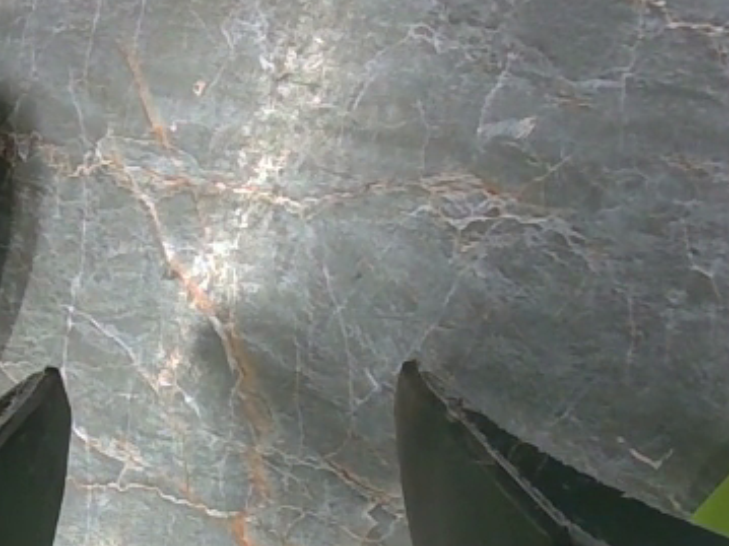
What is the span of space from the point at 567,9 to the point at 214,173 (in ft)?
0.223

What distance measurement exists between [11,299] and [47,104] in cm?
4.3

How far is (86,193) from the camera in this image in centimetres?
17.4

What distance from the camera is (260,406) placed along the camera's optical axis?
0.559ft

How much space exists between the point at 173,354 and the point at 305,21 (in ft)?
0.227

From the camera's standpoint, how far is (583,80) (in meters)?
0.149

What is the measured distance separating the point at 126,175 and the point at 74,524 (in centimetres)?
7.8

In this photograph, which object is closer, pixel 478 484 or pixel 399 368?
pixel 478 484

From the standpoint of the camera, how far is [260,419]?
171mm

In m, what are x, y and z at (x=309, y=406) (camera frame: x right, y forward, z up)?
(-0.011, 0.168, -0.026)

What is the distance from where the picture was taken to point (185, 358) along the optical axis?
173 millimetres

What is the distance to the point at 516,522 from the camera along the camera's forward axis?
0.088 meters

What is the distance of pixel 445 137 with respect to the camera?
15.5cm

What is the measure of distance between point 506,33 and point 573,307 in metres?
0.047

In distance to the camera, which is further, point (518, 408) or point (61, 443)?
point (518, 408)

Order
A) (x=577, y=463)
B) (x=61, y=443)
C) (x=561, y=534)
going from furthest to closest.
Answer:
(x=577, y=463) → (x=61, y=443) → (x=561, y=534)

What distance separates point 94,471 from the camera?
182 mm

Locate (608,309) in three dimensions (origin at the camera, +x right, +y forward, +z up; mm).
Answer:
(40, 152, -6)

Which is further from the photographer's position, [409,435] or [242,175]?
[242,175]

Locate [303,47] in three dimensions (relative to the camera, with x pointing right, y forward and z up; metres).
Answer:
(-0.011, 0.159, 0.041)

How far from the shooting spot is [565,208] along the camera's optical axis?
15.2 cm

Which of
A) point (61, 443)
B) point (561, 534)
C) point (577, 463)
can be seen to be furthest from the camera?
point (577, 463)
